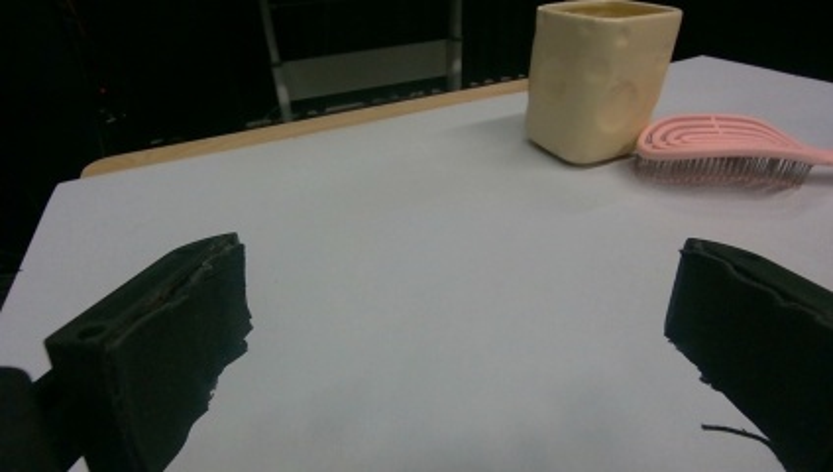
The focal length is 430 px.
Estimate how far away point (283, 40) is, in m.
1.584
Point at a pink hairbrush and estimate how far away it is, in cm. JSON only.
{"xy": [698, 150], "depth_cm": 29.5}
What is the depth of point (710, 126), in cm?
32.8
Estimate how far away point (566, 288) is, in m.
0.234
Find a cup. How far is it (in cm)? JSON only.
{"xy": [606, 40], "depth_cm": 28.7}
